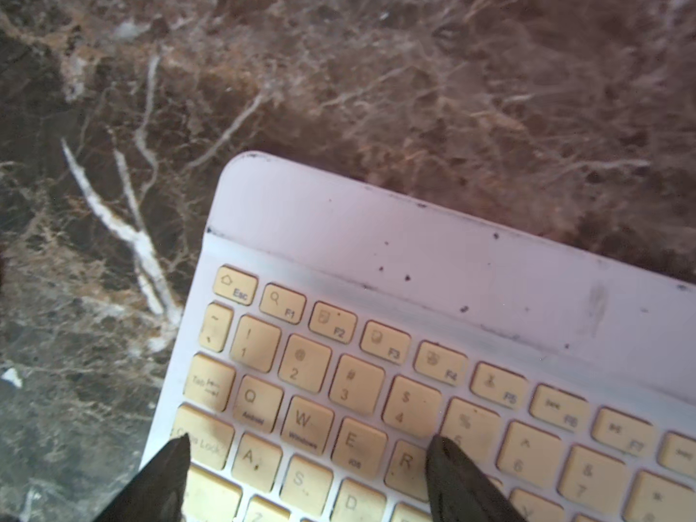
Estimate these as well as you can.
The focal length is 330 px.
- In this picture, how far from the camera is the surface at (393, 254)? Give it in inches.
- 3.8 inches
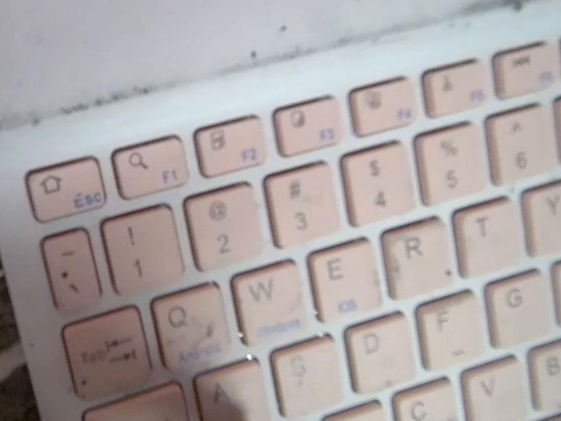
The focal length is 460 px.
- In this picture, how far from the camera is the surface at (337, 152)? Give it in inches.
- 4.1 inches
